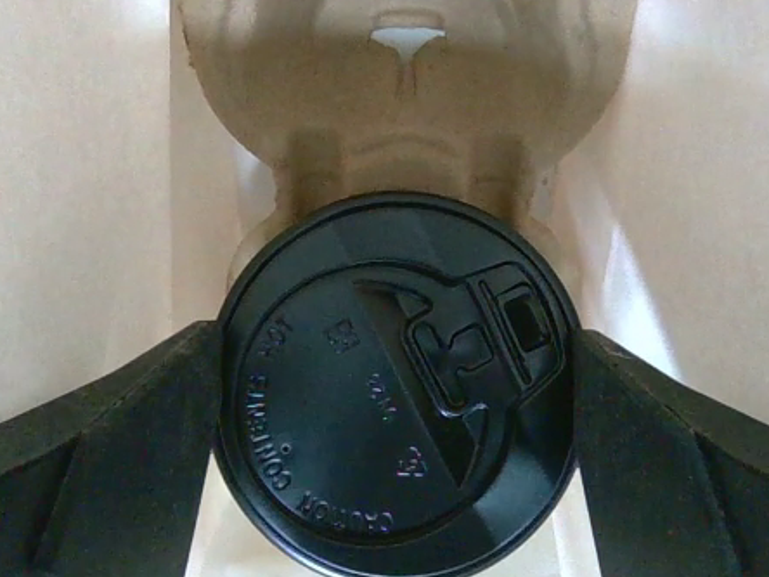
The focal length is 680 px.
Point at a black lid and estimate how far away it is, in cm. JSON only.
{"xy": [397, 420], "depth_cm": 13.4}
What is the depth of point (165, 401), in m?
0.109
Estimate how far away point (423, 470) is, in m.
0.134
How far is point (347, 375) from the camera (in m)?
0.134
